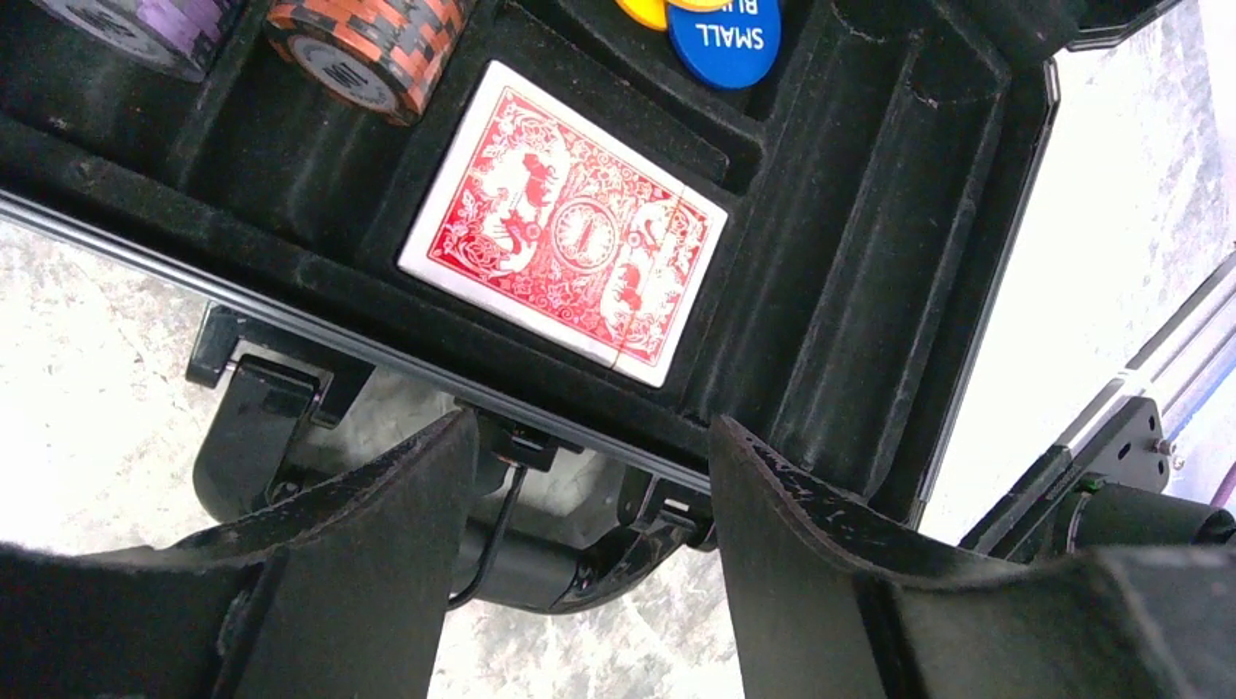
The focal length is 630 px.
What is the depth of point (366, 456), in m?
0.193
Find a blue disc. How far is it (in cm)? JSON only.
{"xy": [728, 40], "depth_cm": 22.2}
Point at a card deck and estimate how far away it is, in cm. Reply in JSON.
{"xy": [564, 233], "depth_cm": 18.8}
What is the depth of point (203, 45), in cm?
13.6
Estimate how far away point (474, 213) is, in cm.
17.5
